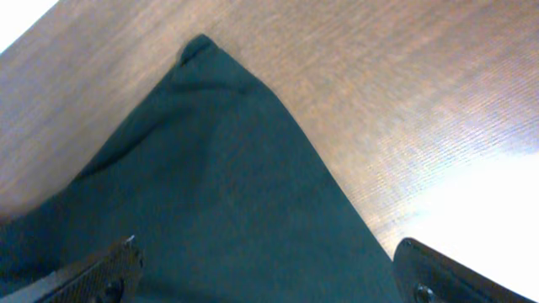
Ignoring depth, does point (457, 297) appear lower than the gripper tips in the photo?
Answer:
yes
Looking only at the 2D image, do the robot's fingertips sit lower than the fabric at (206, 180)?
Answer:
yes
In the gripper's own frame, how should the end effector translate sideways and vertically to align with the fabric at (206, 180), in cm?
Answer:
6.2 centimeters to the left, then 7.1 centimeters down
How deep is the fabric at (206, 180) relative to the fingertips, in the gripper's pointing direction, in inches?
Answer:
6.6 inches
